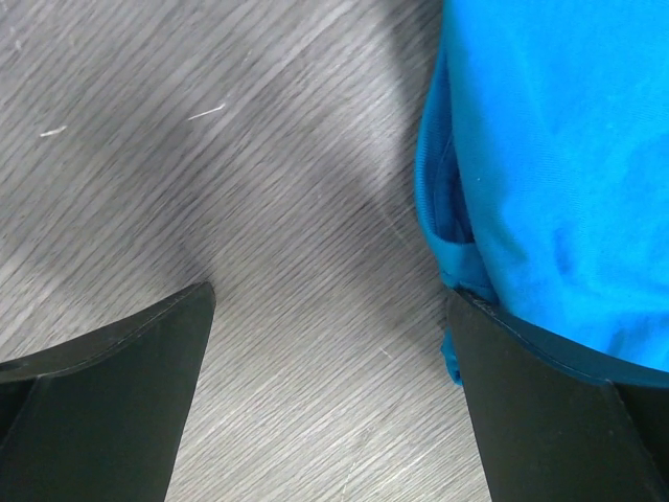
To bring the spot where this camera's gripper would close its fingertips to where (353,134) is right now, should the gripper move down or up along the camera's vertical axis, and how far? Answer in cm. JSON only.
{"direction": "up", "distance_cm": 5.7}

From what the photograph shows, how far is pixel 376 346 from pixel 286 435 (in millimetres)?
59

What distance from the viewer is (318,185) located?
0.469ft

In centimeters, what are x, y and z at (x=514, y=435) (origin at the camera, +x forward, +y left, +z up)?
(9.6, -4.2, -4.4)

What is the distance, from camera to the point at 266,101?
13.1cm

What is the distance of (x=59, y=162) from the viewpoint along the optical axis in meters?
0.13

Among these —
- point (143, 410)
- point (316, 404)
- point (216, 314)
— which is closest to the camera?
point (143, 410)

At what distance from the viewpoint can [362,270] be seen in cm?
15.7

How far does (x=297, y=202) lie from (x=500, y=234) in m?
0.07

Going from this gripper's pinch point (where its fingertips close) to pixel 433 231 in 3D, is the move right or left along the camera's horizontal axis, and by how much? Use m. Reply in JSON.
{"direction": "right", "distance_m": 0.036}

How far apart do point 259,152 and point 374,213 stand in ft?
0.15

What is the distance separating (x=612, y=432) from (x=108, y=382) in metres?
0.09

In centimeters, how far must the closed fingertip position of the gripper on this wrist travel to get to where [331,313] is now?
1.4

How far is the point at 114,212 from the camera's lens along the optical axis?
0.14 metres

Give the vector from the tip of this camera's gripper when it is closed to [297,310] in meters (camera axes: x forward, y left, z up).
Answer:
(0.010, 0.012, -0.005)

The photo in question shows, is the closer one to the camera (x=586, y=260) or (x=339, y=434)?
(x=586, y=260)

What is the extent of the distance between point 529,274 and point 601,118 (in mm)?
50

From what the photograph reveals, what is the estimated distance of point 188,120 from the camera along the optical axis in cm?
13.0

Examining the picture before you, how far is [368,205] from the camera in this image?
0.486 ft

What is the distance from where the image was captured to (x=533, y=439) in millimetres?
87

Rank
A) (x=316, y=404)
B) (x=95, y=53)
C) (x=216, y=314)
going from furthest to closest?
(x=316, y=404)
(x=216, y=314)
(x=95, y=53)

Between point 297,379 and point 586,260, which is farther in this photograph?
point 297,379

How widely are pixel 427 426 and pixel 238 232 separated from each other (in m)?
0.12

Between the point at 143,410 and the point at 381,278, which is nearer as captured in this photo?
the point at 143,410

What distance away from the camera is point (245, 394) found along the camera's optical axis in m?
0.17

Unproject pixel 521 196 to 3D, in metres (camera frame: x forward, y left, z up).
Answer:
(0.120, -0.055, 0.016)

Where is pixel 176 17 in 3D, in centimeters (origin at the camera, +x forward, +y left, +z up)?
(12.0, 4.7, 6.9)
